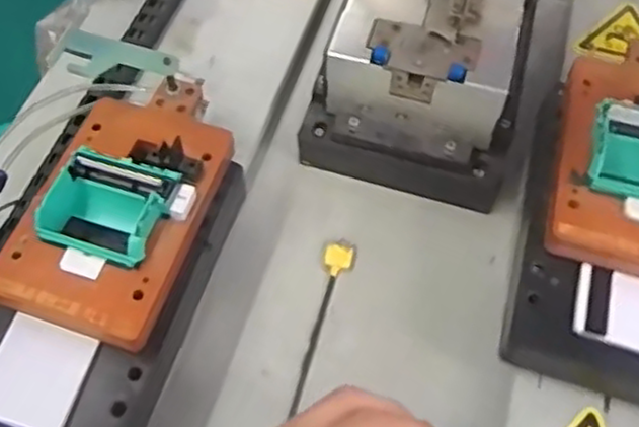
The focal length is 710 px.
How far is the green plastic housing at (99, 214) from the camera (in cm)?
43.4
